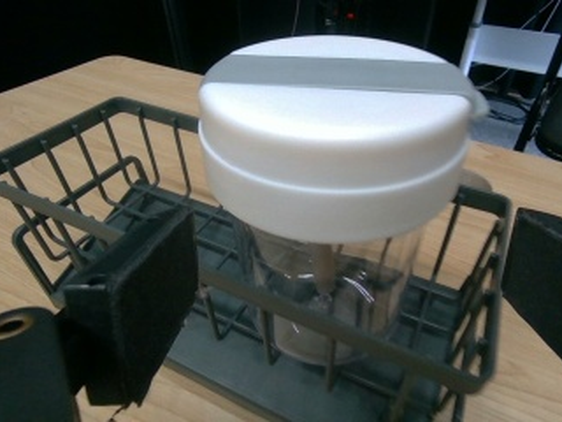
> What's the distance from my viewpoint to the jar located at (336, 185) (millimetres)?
Around 89 mm.
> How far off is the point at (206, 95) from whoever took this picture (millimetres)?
Around 104 mm.
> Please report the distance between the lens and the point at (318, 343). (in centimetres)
Around 14.3 cm.
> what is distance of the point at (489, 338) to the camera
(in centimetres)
Around 11.1 cm.
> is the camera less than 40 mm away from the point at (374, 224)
No.
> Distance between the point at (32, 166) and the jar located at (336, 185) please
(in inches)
Around 14.9 in.
